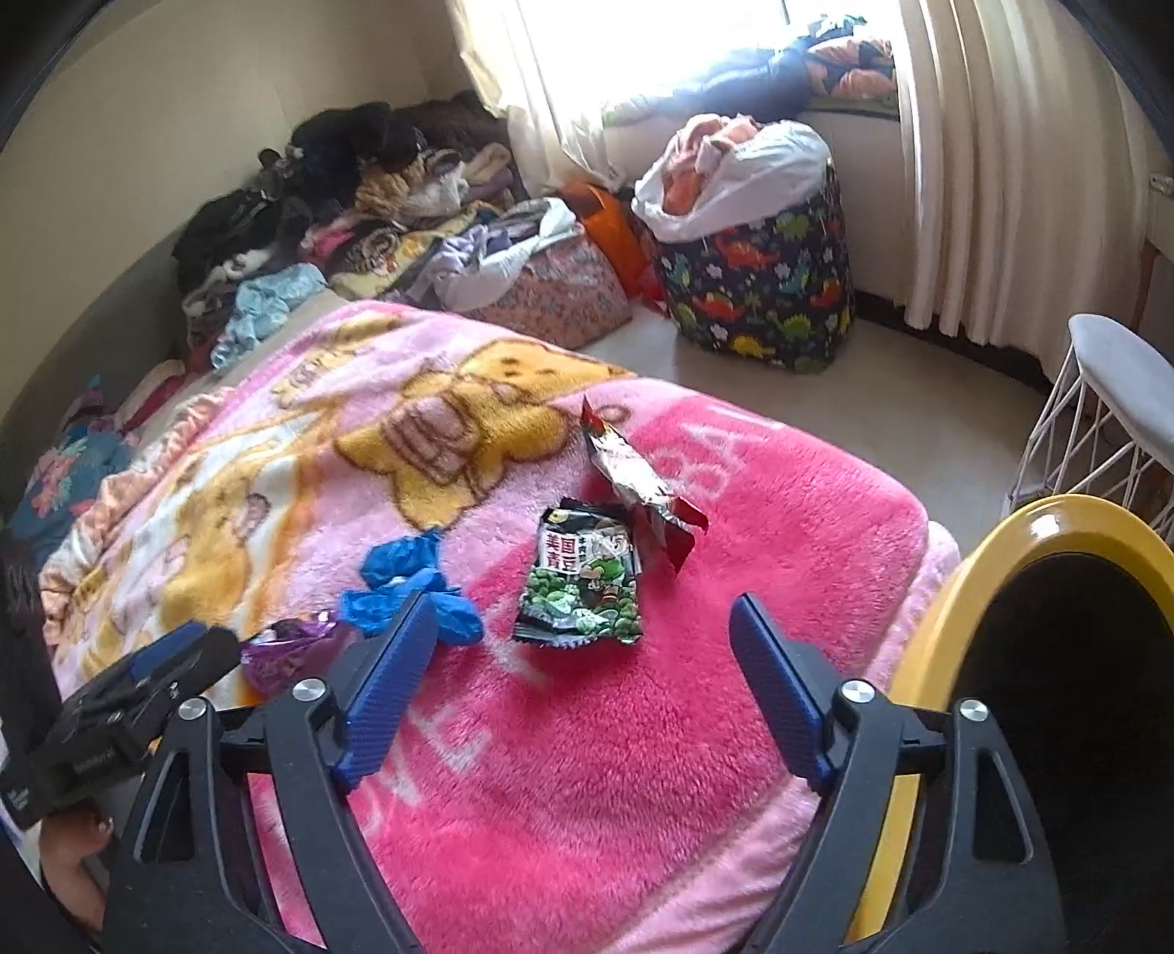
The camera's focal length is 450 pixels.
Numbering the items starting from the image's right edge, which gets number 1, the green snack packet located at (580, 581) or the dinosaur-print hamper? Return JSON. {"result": "the dinosaur-print hamper"}
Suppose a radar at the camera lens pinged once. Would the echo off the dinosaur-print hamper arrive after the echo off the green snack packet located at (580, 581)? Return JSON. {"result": "yes"}
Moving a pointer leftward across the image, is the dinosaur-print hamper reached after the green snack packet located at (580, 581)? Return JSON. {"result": "no"}
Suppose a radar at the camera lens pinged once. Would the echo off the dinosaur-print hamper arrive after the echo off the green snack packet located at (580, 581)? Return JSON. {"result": "yes"}
